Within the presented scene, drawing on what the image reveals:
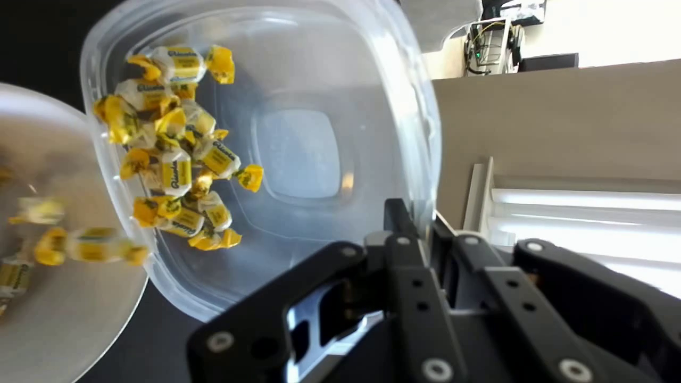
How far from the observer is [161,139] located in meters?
0.182

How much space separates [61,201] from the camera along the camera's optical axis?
0.824ft

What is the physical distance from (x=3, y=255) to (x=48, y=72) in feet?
0.400

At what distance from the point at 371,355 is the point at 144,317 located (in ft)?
1.011

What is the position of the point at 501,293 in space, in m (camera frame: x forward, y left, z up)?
(0.094, -0.038, -0.024)

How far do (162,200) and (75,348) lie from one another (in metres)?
0.125

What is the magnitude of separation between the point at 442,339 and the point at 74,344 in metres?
0.251

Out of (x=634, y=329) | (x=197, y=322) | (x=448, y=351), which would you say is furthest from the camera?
(x=197, y=322)

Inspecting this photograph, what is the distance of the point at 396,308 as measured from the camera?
8.9cm

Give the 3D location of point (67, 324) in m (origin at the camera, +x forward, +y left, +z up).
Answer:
(0.245, 0.172, -0.082)

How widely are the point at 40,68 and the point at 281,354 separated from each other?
279 mm

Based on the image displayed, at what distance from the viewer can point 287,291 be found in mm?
102

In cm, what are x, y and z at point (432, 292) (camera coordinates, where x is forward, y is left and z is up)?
(9.5, -2.2, -2.4)

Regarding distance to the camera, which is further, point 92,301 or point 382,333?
point 92,301

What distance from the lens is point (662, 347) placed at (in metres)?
0.089

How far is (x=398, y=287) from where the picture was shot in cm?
9.6

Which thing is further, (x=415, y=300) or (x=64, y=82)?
(x=64, y=82)

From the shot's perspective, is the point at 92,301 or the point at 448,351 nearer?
the point at 448,351

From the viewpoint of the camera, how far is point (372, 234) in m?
0.136

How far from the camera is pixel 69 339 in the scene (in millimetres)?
239

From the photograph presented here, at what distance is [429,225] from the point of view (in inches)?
6.13

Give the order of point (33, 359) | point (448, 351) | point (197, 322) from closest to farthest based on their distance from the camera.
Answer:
point (448, 351) → point (33, 359) → point (197, 322)
